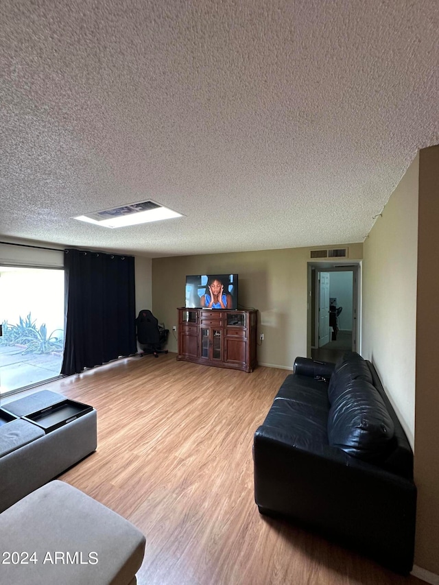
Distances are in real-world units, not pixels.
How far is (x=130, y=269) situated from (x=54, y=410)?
3.31m

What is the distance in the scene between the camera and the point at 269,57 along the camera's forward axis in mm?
722

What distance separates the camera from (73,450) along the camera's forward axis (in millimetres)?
2053

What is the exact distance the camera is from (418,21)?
2.02 ft

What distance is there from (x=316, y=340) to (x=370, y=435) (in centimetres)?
480

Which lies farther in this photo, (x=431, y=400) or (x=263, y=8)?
(x=431, y=400)

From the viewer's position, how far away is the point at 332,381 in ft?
8.13

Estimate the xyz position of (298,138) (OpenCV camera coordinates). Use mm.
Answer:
(379, -742, 1135)

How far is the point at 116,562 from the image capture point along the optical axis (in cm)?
99

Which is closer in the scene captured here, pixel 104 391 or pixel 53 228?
pixel 53 228

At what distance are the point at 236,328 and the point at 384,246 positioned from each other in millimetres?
2887

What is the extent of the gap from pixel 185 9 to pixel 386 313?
2169mm

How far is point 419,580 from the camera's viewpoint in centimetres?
123

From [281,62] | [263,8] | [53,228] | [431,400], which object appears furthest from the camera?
[53,228]

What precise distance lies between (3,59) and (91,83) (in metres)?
0.24

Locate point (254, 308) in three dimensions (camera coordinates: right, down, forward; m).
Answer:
(0.71, 0.34, 4.82)

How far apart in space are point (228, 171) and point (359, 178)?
0.88 m

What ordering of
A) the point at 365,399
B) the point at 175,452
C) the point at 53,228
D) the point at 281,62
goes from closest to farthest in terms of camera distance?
the point at 281,62 → the point at 365,399 → the point at 175,452 → the point at 53,228

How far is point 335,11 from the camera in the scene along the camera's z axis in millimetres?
597

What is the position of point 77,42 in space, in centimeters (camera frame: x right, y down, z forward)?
(-40, -71, 66)

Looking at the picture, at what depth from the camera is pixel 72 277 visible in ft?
13.5

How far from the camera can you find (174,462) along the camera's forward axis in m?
2.10

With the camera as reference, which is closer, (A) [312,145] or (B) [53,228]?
(A) [312,145]
